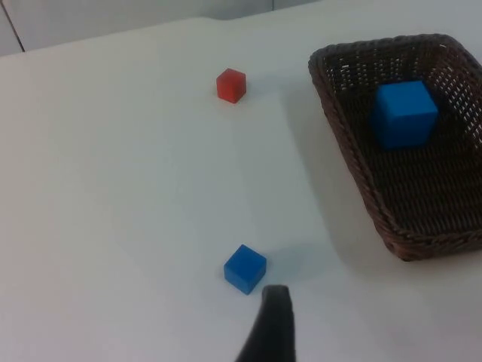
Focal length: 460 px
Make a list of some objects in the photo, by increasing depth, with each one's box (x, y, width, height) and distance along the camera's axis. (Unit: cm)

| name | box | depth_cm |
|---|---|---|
| blue cube | [224, 244, 43, 51] | 41.8 |
| brown wicker basket | [309, 35, 173, 226] | 47.4 |
| blue cube | [371, 81, 67, 68] | 48.0 |
| red cube | [216, 69, 30, 34] | 58.0 |

